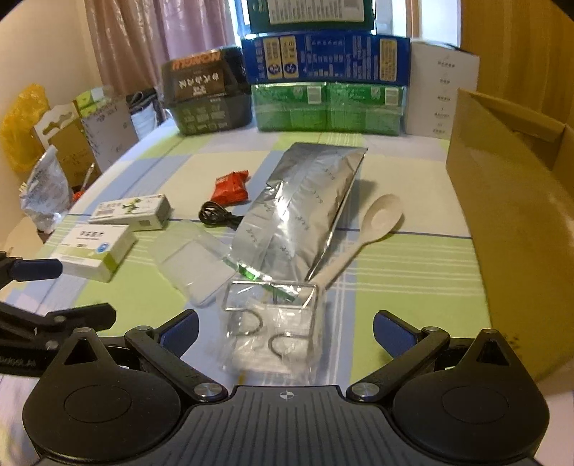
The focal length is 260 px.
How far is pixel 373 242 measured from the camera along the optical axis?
258 mm

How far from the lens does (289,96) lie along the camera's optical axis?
0.410 metres

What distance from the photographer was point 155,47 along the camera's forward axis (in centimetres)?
107.9

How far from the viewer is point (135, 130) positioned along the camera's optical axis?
3.906 feet

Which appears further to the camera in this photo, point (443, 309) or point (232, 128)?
point (232, 128)

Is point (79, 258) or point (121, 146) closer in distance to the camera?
point (79, 258)

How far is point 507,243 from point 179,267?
305mm

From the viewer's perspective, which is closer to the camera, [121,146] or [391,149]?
[391,149]

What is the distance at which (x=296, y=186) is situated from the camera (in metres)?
0.246

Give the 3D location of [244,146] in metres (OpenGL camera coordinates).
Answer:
(-0.073, 0.178, -0.440)

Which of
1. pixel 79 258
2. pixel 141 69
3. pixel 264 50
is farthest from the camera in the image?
pixel 141 69

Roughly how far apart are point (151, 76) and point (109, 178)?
1279 millimetres

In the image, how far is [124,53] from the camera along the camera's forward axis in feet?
3.814

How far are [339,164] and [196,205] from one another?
7.39 inches

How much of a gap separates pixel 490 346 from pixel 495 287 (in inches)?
6.18

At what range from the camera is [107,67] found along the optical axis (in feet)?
3.954

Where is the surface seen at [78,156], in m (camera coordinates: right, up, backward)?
(-0.907, 0.400, -0.863)

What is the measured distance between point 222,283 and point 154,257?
0.097m

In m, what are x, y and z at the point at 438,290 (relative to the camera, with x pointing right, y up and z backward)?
(0.136, -0.037, -0.210)

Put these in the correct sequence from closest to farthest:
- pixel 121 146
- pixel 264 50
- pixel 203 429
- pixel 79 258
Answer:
pixel 203 429
pixel 79 258
pixel 264 50
pixel 121 146

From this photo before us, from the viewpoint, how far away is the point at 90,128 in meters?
0.828

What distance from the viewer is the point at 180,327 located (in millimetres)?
107

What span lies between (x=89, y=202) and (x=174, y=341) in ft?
1.437
